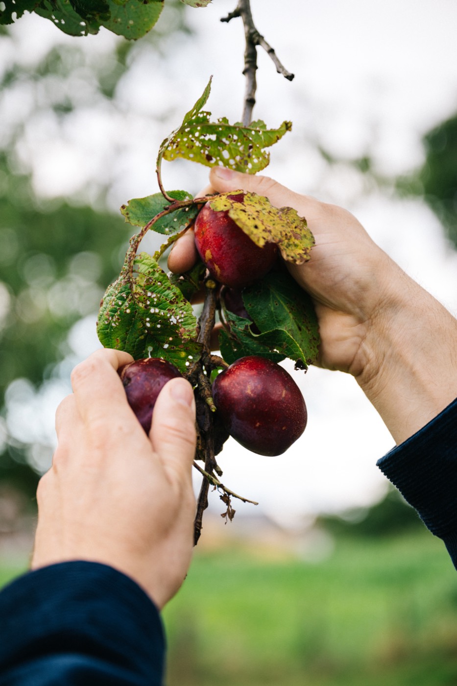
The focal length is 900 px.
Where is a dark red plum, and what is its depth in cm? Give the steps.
Pixel: (260, 404)
Edges: (230, 365), (289, 447)
Apparent span = sqrt((289 - 230)**2 + (447 - 365)**2) = 101 px
Actual span ~ 4.6 cm
Depth = focal length * actual span / apparent span = 900 * 4.6 / 101 = 41.0 cm
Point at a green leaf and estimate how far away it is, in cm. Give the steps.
Pixel: (220, 140)
Edges: (167, 138), (275, 142)
Apparent span = sqrt((275 - 167)**2 + (142 - 138)**2) = 108 px
Actual span ~ 5.5 cm
Depth = focal length * actual span / apparent span = 900 * 5.5 / 108 = 45.8 cm
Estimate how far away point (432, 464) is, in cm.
46.0
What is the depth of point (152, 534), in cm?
33.3
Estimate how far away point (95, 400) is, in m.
0.365
